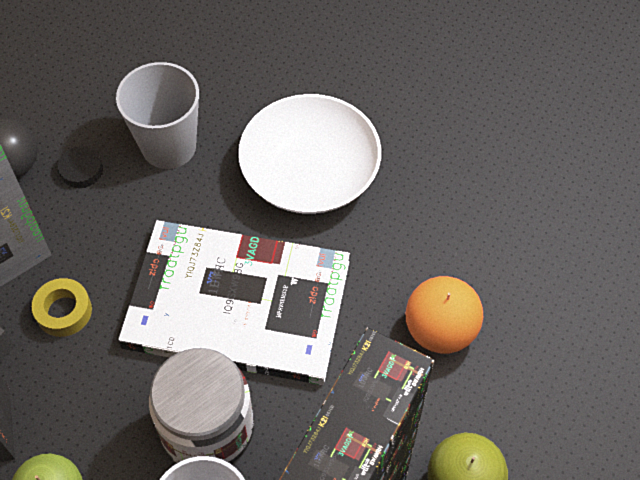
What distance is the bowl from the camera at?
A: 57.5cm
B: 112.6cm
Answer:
B
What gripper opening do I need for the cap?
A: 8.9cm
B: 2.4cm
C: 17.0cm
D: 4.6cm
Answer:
D
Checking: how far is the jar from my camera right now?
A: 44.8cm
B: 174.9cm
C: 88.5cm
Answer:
C
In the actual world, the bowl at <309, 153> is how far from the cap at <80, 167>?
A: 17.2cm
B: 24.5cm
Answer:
B
